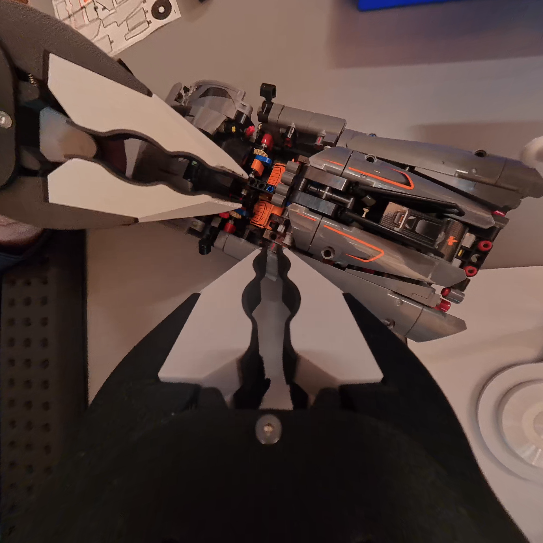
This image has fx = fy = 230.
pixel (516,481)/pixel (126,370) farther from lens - pixel (516,481)
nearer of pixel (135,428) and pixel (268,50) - pixel (135,428)
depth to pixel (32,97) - 103 mm
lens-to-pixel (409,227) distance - 129 mm
